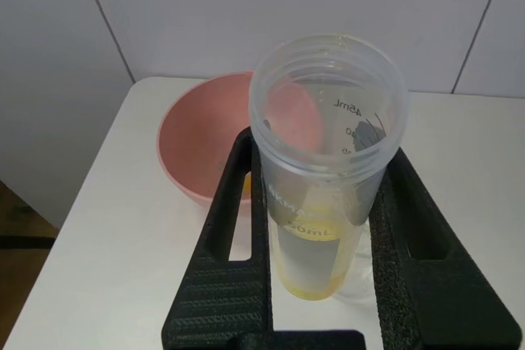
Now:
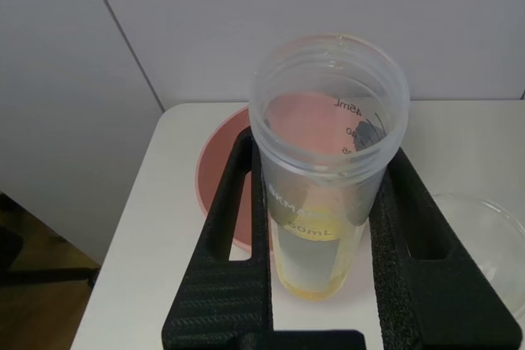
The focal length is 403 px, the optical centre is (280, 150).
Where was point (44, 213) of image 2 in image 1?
[10, 178]
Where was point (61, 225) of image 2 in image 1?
[27, 191]
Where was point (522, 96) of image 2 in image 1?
[452, 90]
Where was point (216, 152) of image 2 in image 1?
[177, 119]
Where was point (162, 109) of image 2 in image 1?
[132, 80]
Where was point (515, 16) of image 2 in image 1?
[444, 19]
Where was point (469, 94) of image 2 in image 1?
[407, 85]
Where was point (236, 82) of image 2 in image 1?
[201, 61]
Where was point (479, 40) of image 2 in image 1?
[414, 38]
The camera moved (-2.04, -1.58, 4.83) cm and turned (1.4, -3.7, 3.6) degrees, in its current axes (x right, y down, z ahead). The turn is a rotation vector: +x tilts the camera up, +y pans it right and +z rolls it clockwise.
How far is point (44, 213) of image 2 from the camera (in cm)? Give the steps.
In image 1: (10, 178)
Lens distortion: small
With the camera's turn undone = (10, 178) rotated by (-1.4, 3.7, -3.6) degrees = (48, 202)
Disparity in y = 202 - 213 = -11 px
Pixels from centre = 202 - 150 = 52 px
Depth = (focal length · move down - pixels from centre · move ahead) / disparity = (403 · (-1.58) - 52 · 4.83) / (-11) = (-636.74 - 251.16) / (-11) = -887.9 / (-11) = 80.7 cm
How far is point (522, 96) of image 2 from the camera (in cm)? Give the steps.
In image 1: (452, 90)
Lens distortion: small
With the camera's turn undone = (452, 90) rotated by (-1.4, 3.7, -3.6) degrees = (479, 87)
Disparity in x = 479 - 522 = -43 px
Pixels from centre = 479 - 280 = 199 px
Depth = (focal length · move right - pixels from centre · move ahead) / disparity = (403 · (-2.04) - 199 · 4.83) / (-43) = (-822.12 - 961.17) / (-43) = -1783.29 / (-43) = 41.5 cm
